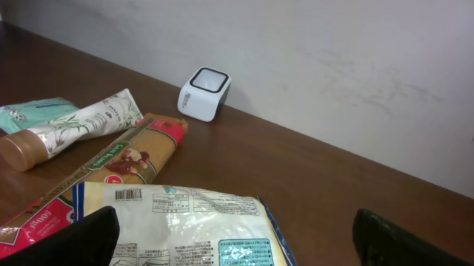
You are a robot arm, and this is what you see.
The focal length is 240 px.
Input: To grab the tube, do I steer left or right? Tell me briefly.
Output: I'm going with left.
Input: How far forward is the tube, measured from the fingertips along where the gripper points? Roughly is fine. Tell me briefly.
Output: 186 mm along the approach axis.
Input: What is the separation between the fingertips and the barcode? Roughly is fine. Tell me briefly.
Output: It measures 192 mm.
